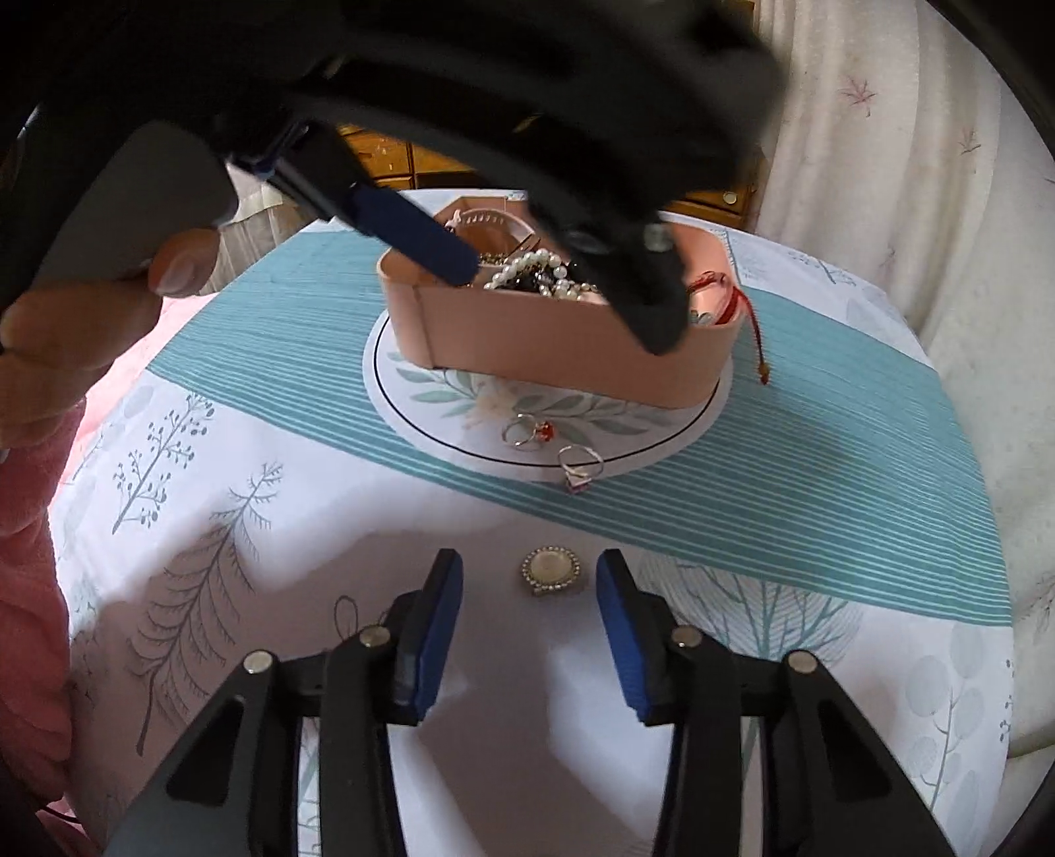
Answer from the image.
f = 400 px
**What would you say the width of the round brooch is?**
2.0 cm

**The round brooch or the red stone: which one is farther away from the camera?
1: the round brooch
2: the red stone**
2

